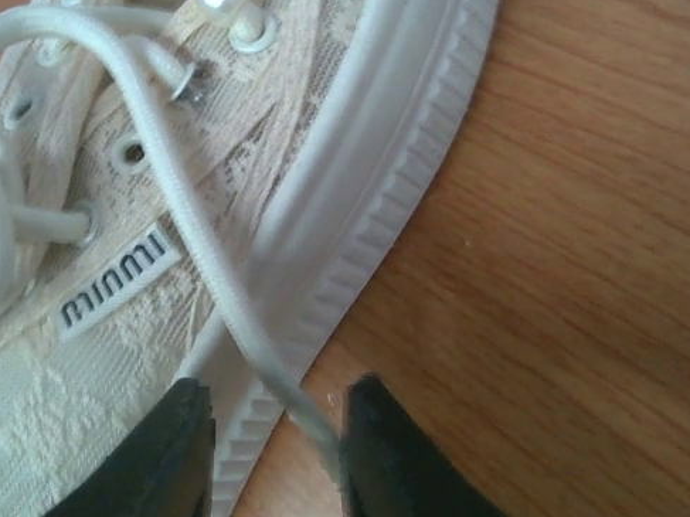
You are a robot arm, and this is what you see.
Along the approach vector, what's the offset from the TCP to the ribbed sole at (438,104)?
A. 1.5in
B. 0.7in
A
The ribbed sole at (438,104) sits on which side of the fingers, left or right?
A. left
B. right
B
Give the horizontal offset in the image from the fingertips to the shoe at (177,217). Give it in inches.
0.7in left
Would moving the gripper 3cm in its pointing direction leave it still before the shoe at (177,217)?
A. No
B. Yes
A
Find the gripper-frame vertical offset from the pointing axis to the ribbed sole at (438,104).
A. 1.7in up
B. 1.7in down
A
